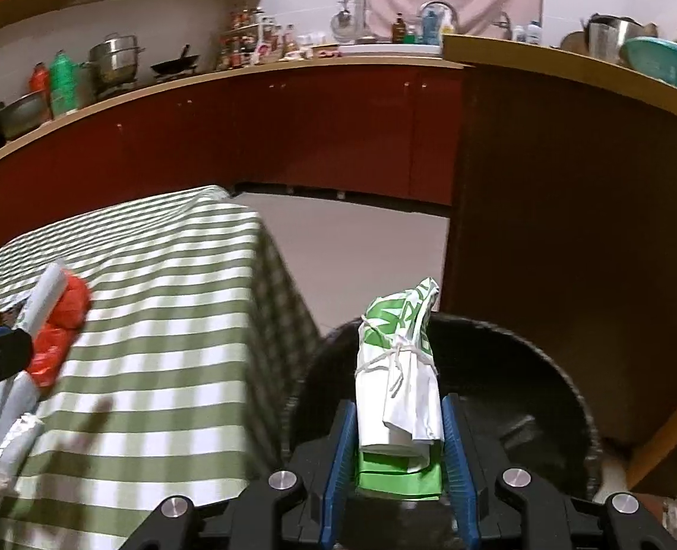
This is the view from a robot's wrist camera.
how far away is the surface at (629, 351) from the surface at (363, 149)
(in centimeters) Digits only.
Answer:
146.7
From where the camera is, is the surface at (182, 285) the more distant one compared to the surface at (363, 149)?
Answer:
no
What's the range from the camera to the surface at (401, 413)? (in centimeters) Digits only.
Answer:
10.3
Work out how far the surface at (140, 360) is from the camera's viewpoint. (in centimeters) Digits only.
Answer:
19.5
